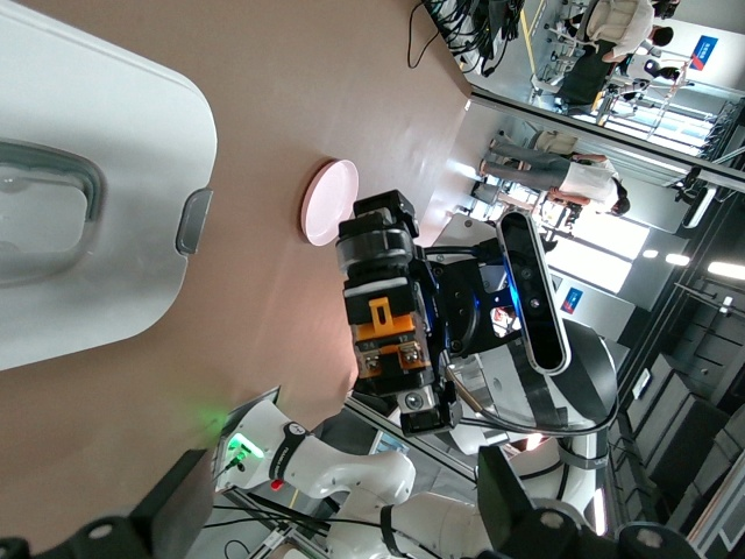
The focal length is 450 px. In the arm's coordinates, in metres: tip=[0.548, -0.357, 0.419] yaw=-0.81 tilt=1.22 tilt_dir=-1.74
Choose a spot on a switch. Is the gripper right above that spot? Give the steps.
Switch: pixel (385, 334)
Spot straight below the gripper: left of the picture
Offset right in the picture: about 0.063 m
Offset up in the picture: about -0.024 m
Picture right, in the arm's axes = (cos(yaw), sin(yaw)) = (cos(-0.81), sin(-0.81)) = (0.689, -0.724)
Picture up, in the arm's axes = (-sin(yaw), cos(yaw)) = (0.724, 0.689)
Move = offset right * picture right + offset up * picture up = 0.063 * (0.689, -0.724) + (-0.024) * (0.724, 0.689) = (0.026, -0.062) m
Target = tip + move = (0.548, -0.357) + (0.026, -0.062) = (0.574, -0.419) m
Length of the move = sqrt(0.026^2 + (-0.062)^2) = 0.067 m
Lined up (within 0.02 m)? 0.067 >= 0.02, so no
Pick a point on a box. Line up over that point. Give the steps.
Box: pixel (83, 257)
Spot straight below the gripper: left of the picture
Offset right in the picture: about 0.037 m
Offset up in the picture: about -0.092 m
Picture right, in the arm's axes = (cos(yaw), sin(yaw)) = (cos(-0.81), sin(-0.81)) = (0.689, -0.724)
Picture up, in the arm's axes = (-sin(yaw), cos(yaw)) = (0.724, 0.689)
Move = offset right * picture right + offset up * picture up = 0.037 * (0.689, -0.724) + (-0.092) * (0.724, 0.689) = (-0.041, -0.090) m
Target = tip + move = (0.548, -0.357) + (-0.041, -0.090) = (0.507, -0.447) m
Length of the move = sqrt((-0.041)^2 + (-0.090)^2) = 0.099 m
Lined up to begin with (within 0.02 m)? 0.099 >= 0.02, so no
